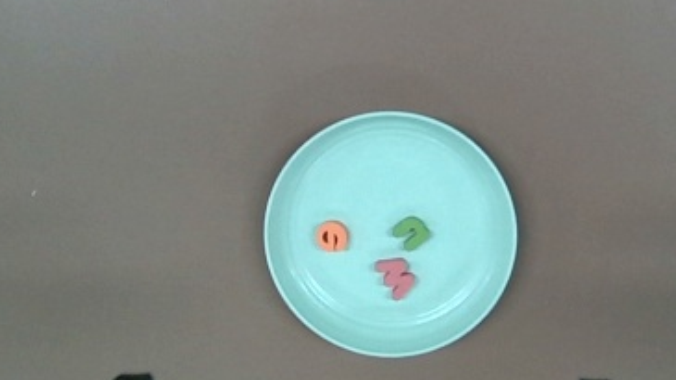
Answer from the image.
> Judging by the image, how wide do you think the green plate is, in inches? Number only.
7.9
